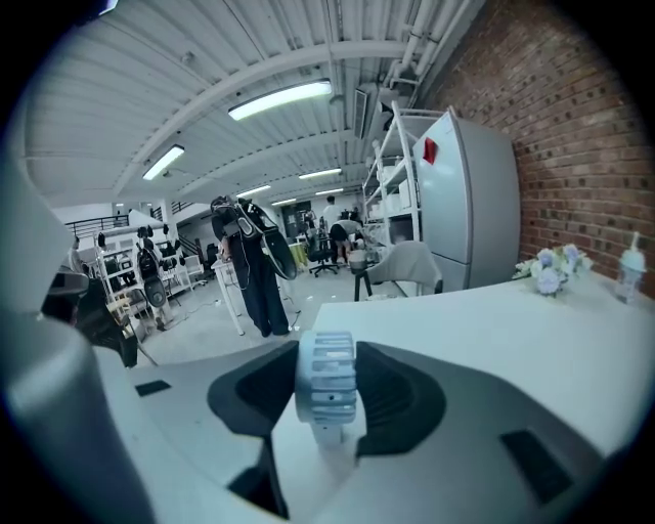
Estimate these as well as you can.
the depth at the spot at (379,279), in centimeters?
about 102.9 centimetres
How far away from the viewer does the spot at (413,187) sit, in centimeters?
about 108.3 centimetres
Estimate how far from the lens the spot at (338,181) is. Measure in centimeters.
about 426.8 centimetres
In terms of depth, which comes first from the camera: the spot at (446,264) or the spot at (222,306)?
the spot at (446,264)
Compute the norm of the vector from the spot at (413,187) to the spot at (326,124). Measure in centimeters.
about 252.1 centimetres
